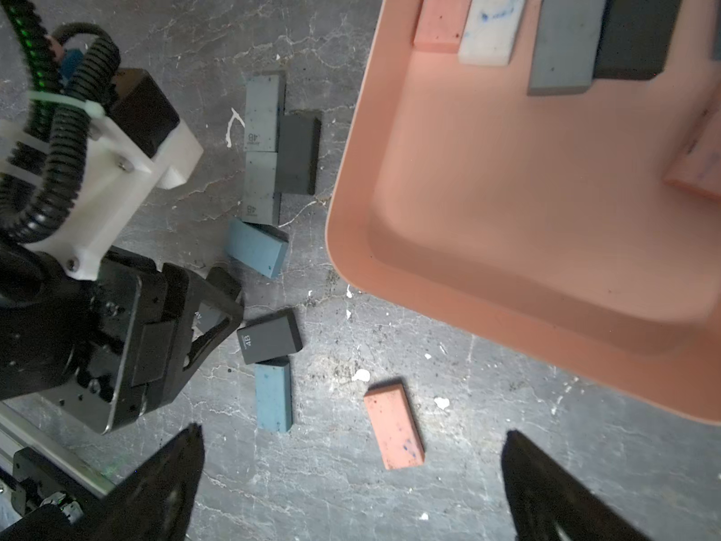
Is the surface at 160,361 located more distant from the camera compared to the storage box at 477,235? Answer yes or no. no
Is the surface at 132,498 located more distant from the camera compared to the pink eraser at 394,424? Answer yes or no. no
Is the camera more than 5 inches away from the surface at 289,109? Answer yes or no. yes
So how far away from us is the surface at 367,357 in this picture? around 20.0 centimetres
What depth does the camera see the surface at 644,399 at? around 11.9 centimetres
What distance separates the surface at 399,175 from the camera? around 18.2 centimetres
